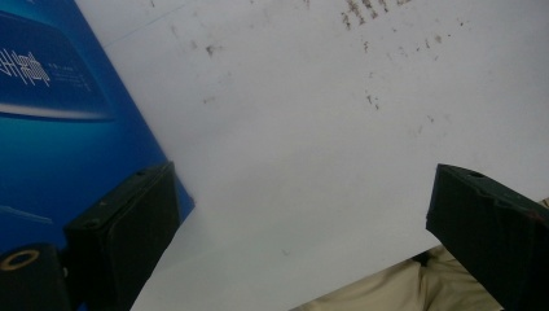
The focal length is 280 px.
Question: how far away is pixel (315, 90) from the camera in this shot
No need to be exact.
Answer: That's 25 cm.

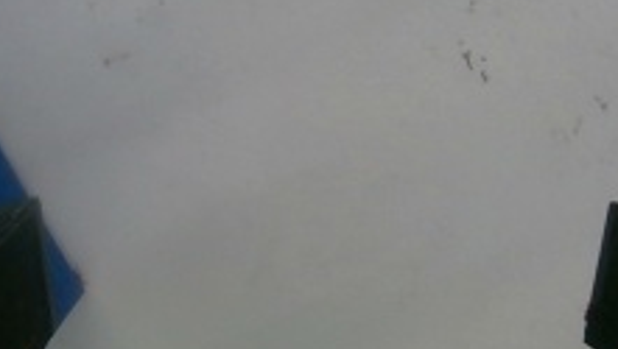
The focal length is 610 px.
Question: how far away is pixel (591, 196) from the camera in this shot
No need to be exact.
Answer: That's 27 cm.

